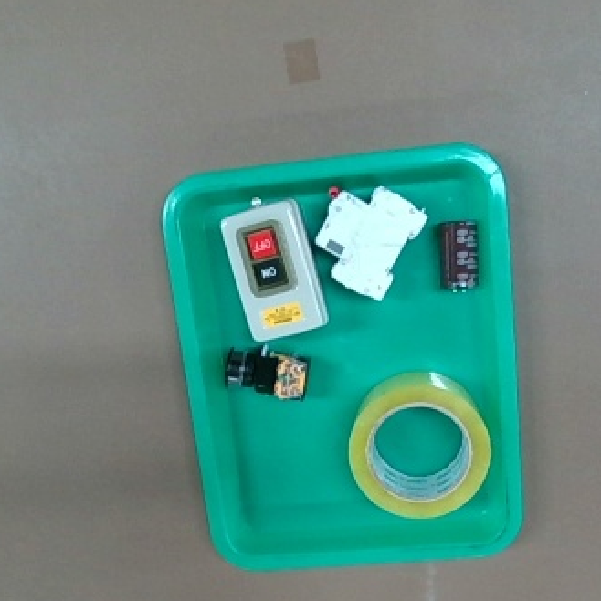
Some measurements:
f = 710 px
> Going by the picture, should the tape be shifted right or left to make it more off-centre?
Right.
> To describe the tape compared to the tray at (287, 506) in real life, which word is inaccurate, bigger or smaller?
Bigger.
